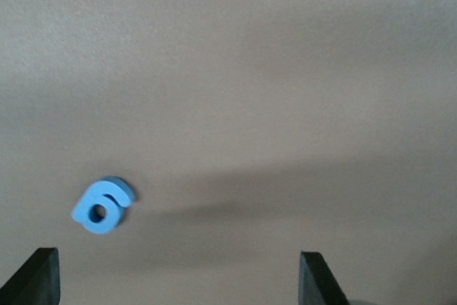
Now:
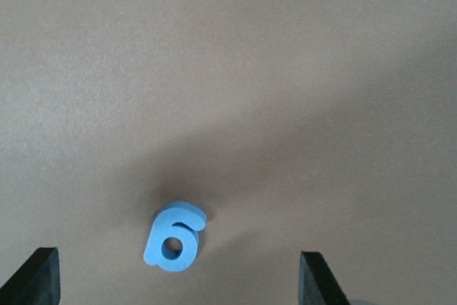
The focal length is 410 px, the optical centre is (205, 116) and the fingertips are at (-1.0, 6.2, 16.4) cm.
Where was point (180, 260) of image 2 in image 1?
[102, 224]
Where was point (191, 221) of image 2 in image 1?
[119, 196]
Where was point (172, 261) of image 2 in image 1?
[94, 224]
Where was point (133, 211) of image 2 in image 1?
[74, 173]
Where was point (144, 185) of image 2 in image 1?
[91, 154]
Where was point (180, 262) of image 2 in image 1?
[101, 226]
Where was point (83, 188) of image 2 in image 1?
[42, 140]
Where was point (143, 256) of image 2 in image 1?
[72, 213]
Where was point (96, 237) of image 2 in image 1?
[38, 184]
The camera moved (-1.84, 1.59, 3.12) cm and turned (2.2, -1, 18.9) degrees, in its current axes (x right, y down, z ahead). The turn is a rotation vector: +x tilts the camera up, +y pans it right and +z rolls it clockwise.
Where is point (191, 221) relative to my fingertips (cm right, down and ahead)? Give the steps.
In image 1: (119, 196)
Lens distortion: small
With the camera's turn undone = (119, 196) rotated by (-2.2, 1, -18.9) degrees = (159, 235)
Parallax in x = 159 - 191 = -32 px
Pixels from centre = 159 - 205 = -46 px
Depth = (focal length × move right - pixels from centre × move ahead) / parallax = (410 × (-1.84) - (-46) × 3.12) / (-32) = (-754.4 - (-143.52)) / (-32) = -610.88 / (-32) = 19.1 cm
Right of the camera = (x - centre x) × depth / focal length = (191 - 205) × 19.1 / 410 = -0.7 cm
Down from the camera = (y - centre y) × depth / focal length = (221 - 116) × 19.1 / 410 = 4.9 cm
Offset = (right, down, depth) - fingertips = (-0.7, 4.9, 19.1) - (-1.0, 6.2, 16.4) = (0.3, -1.3, 2.7) cm
Would closing now pinch that exact spot? no
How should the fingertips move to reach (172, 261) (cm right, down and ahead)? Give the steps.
In image 1: (94, 224)
Lens distortion: small
With the camera's turn undone = (94, 224) rotated by (-2.2, 1, -18.9) degrees = (144, 270)
Parallax in x = 144 - 172 = -28 px
Pixels from centre = 144 - 205 = -61 px
Depth = (focal length × move right - pixels from centre × move ahead) / parallax = (410 × (-1.84) - (-61) × 3.12) / (-28) = (-754.4 - (-190.32)) / (-28) = -564.08 / (-28) = 20.1 cm
Right of the camera = (x - centre x) × depth / focal length = (172 - 205) × 20.1 / 410 = -1.6 cm
Down from the camera = (y - centre y) × depth / focal length = (261 - 116) × 20.1 / 410 = 7.1 cm
Offset = (right, down, depth) - fingertips = (-1.6, 7.1, 20.1) - (-1.0, 6.2, 16.4) = (-0.6, 0.9, 3.7) cm
Would closing now pinch that exact spot? no
